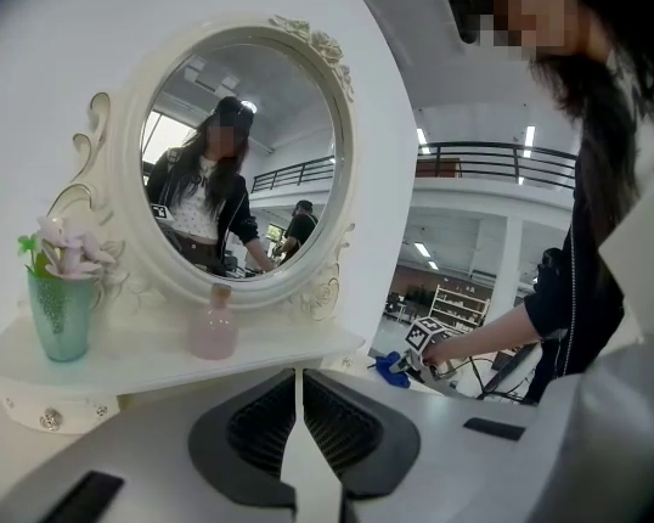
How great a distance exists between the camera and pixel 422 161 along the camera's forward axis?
3.025 meters

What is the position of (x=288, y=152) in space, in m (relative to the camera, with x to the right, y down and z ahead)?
(-0.080, -0.245, 0.377)

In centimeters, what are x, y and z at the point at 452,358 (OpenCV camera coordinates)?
(30.1, 21.7, 35.9)

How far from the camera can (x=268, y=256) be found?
379 millimetres

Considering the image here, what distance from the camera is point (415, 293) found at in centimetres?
522.3

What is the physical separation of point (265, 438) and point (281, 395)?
0.023 m

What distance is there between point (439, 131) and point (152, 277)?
16.383 ft

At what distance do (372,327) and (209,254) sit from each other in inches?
32.56

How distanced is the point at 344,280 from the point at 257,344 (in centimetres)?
33.2

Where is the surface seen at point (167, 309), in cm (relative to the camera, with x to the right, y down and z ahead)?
(-23.9, 6.8, 21.0)

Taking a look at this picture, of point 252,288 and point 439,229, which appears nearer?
point 252,288

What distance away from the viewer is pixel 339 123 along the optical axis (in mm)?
450

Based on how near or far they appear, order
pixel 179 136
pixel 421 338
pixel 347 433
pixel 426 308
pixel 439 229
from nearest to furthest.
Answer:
pixel 347 433 → pixel 179 136 → pixel 421 338 → pixel 439 229 → pixel 426 308

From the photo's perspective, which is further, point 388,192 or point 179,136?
point 388,192

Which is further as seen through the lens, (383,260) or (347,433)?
(383,260)

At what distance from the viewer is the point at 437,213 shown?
2835 mm

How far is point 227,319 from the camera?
0.237 meters

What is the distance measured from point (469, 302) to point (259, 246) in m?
5.832

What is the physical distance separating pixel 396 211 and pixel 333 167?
18.41 inches

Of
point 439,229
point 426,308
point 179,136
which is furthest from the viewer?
point 426,308

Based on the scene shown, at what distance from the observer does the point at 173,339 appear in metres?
0.204

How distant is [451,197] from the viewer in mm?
2462

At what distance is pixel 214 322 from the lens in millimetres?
221
